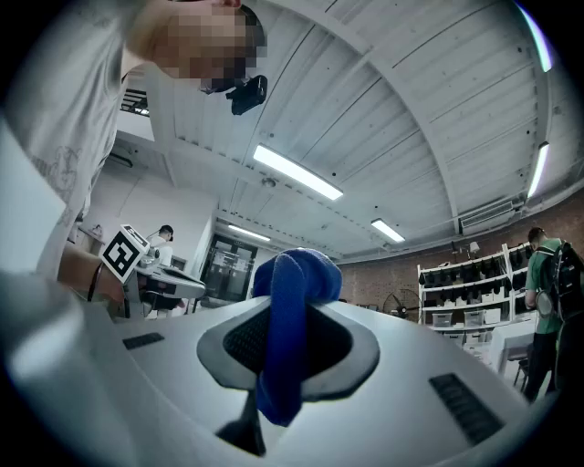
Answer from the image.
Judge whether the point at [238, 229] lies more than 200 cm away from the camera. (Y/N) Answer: Y
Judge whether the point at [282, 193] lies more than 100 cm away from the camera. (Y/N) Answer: Y
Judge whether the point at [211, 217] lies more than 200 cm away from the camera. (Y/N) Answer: Y
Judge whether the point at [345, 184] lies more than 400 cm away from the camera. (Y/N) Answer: N
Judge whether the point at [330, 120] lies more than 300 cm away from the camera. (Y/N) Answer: N
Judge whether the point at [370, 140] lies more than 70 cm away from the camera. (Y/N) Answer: Y
